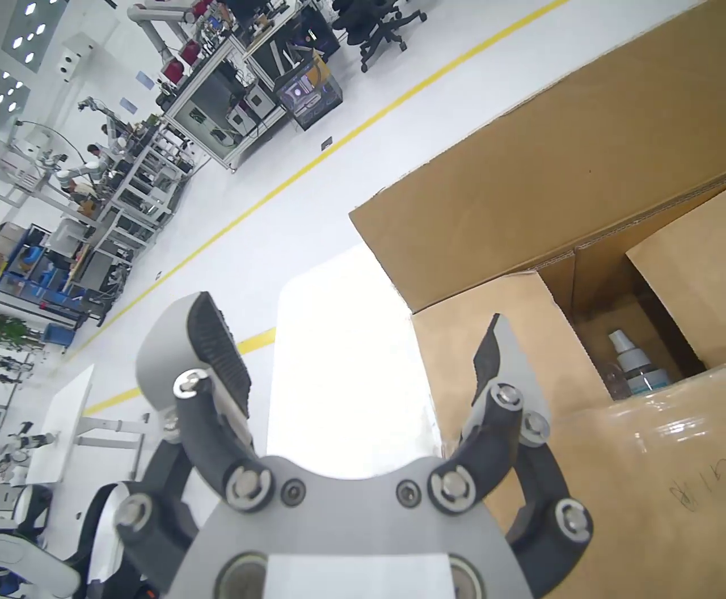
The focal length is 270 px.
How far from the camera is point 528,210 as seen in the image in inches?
8.84

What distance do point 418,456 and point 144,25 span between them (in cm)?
426.5

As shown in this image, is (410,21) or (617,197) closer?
(617,197)

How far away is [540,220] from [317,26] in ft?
13.559

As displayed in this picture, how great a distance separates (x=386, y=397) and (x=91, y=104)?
5.863 metres

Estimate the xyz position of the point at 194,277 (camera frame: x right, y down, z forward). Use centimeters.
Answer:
(-160.2, -25.2, 268.5)

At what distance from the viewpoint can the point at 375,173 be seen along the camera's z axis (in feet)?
5.656

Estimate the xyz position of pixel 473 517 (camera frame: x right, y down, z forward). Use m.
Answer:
(0.028, 0.051, 0.061)

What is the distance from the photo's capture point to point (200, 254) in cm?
283.4

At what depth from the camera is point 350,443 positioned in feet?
1.379

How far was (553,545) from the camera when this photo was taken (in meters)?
0.062

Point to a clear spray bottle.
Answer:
(636,362)

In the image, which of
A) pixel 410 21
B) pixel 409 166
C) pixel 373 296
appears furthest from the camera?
pixel 410 21

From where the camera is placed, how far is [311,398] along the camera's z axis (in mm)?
499

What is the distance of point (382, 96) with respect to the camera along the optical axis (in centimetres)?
207.8

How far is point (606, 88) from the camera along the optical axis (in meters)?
0.171

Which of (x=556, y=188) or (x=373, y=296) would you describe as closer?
(x=556, y=188)

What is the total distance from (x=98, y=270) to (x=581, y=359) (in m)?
5.902
